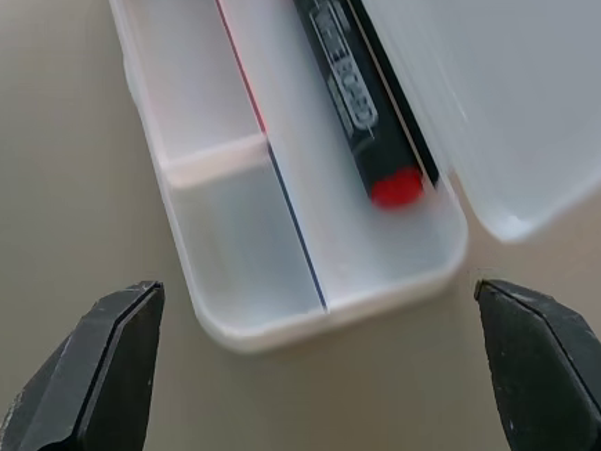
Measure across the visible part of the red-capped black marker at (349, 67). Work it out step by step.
True size ≈ 1.7 cm
Edges: (325, 77), (373, 58)
Size in pixels = √((373 - 325)² + (77 - 58)²) = 52 px
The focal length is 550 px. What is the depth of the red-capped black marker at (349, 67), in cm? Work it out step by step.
Distance = focal length · true size / size in pixels = 550 · 1.7 / 52 = 18.0 cm
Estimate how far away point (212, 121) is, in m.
0.19
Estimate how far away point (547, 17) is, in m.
0.13
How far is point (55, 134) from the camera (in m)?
0.20
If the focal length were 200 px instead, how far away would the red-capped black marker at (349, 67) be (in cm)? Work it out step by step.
Distance = focal length · true size / size in pixels = 200 · 1.7 / 52 = 6.5 cm
